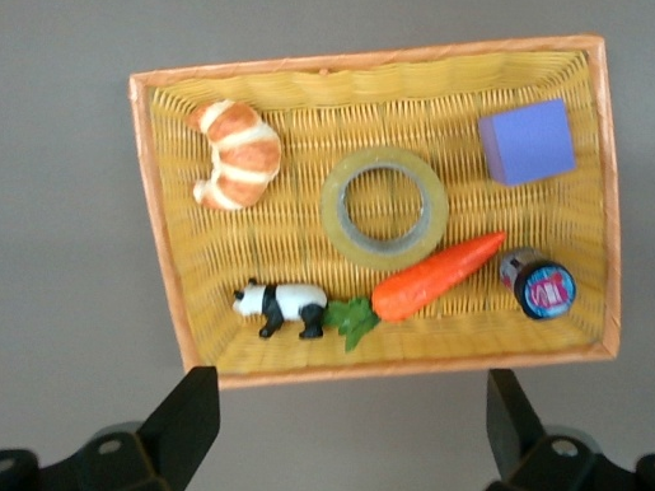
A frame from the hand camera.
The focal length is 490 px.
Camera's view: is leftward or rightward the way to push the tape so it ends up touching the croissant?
Leftward
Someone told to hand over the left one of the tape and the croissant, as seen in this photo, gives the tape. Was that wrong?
Yes
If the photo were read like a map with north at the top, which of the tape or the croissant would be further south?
The tape
